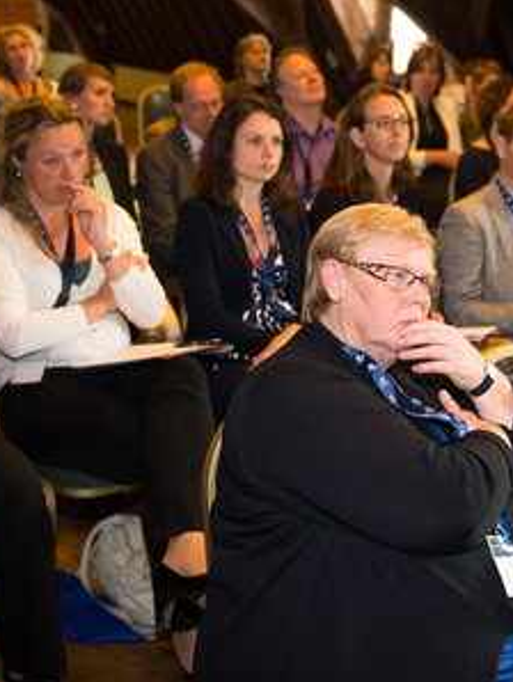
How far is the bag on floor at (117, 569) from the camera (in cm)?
255.3
